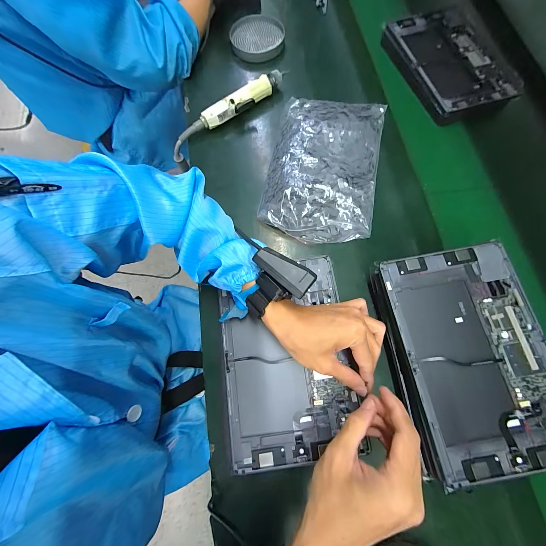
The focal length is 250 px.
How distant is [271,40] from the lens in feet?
1.750

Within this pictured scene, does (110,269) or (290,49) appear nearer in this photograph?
(110,269)

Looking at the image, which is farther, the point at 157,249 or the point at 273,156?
the point at 157,249

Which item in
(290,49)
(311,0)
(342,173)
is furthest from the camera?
(311,0)

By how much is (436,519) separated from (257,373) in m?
0.270

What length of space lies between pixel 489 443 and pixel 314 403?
0.632 ft

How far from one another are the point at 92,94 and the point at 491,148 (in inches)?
35.91

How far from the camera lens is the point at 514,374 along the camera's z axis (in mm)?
291

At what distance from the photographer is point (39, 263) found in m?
0.175

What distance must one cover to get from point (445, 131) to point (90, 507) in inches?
28.42

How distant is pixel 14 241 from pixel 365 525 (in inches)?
13.01

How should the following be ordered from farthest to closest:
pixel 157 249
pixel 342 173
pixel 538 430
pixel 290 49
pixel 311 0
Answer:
pixel 157 249
pixel 311 0
pixel 290 49
pixel 342 173
pixel 538 430

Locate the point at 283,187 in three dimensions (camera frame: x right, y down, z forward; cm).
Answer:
(1.7, -14.1, 40.7)

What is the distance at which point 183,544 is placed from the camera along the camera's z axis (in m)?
0.930

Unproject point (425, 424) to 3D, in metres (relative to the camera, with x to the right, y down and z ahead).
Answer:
(0.172, 0.170, 0.278)

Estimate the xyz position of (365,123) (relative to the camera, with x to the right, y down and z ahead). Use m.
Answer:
(0.163, -0.264, 0.438)

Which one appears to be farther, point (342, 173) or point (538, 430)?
point (342, 173)

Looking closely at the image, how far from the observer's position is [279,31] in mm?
530

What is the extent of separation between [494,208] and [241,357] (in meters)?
0.477

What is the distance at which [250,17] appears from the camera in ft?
1.804

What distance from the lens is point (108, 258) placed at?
0.270 meters

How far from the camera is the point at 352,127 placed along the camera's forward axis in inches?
17.03

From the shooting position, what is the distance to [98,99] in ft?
1.855
